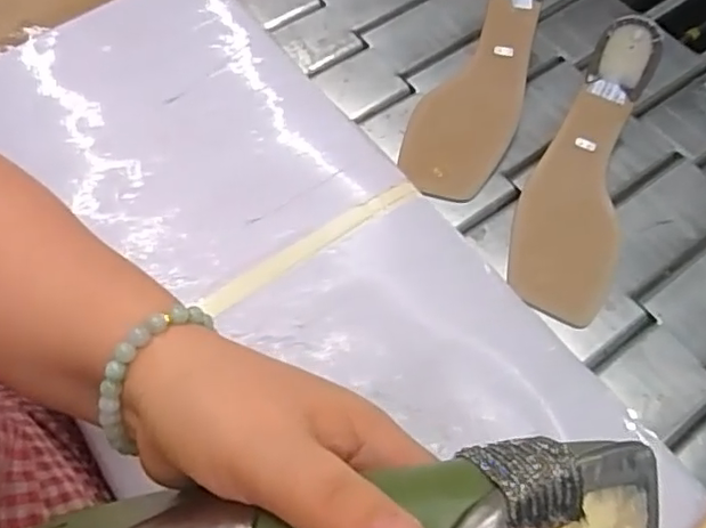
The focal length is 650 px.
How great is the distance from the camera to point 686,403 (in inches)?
16.35

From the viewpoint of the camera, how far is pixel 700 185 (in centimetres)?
49.4

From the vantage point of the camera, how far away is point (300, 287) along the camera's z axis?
40.4 centimetres

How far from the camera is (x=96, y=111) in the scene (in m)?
0.469

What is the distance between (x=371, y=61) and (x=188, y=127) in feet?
0.581

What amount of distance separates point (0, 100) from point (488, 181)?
14.09 inches

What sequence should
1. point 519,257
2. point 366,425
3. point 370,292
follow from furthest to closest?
point 519,257, point 370,292, point 366,425

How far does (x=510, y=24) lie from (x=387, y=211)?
0.212 meters

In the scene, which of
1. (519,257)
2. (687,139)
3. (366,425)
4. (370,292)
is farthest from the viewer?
(687,139)

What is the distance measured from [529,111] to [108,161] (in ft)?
1.058

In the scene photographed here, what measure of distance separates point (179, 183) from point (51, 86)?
12.6cm

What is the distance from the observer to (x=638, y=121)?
52.2cm

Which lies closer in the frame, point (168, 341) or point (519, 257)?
point (168, 341)

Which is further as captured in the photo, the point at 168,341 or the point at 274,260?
the point at 274,260

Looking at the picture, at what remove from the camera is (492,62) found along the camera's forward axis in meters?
0.515

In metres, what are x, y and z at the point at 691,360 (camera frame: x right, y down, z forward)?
(0.223, 0.064, 0.427)

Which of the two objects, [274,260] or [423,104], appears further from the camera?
[423,104]

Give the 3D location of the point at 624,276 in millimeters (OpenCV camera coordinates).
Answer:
(191, 9, 454)

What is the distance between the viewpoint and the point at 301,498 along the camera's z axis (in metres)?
0.188

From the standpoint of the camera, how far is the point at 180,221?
432 millimetres

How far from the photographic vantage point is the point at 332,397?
235 mm

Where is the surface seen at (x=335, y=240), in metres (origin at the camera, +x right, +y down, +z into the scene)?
(-0.011, -0.015, 0.416)

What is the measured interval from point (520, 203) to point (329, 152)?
5.83 inches
